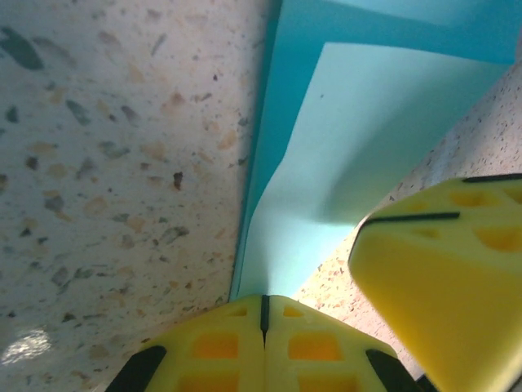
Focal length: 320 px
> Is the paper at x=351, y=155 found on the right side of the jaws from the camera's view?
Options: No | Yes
Yes
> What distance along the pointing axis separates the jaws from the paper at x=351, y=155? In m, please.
0.012 m
